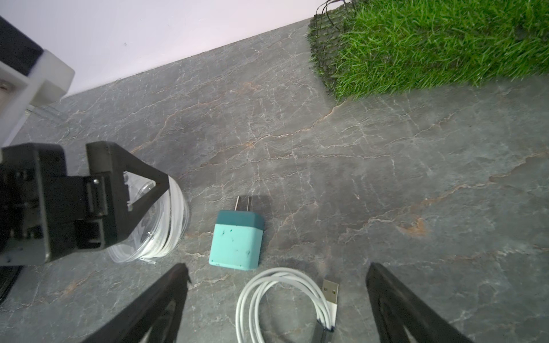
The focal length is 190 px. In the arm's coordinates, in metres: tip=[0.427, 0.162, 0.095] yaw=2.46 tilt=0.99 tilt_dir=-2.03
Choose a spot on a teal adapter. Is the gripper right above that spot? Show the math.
Teal adapter: at (236, 241)
Going straight down, the gripper lands at: (301, 276)
Gap right in the image ≈ -0.054 m
Gap up in the image ≈ 0.024 m
Image right, in the arm's axes = (cos(yaw), sin(yaw)) = (cos(2.46), sin(2.46)) = (-0.777, 0.630)
Image up, in the arm's axes = (-sin(yaw), cos(yaw)) = (-0.630, -0.777)
Move = gap right × image right + gap up × image up = -0.054 × (-0.777, 0.630) + 0.024 × (-0.630, -0.777) = (0.027, -0.053) m
New position = tip + move = (0.427, 0.162) + (0.027, -0.053) = (0.454, 0.109) m
Distance to move = √(0.027² + (-0.053)²) = 0.059 m
Lined up (within 0.02 m)? 0.059 ≥ 0.02, so no
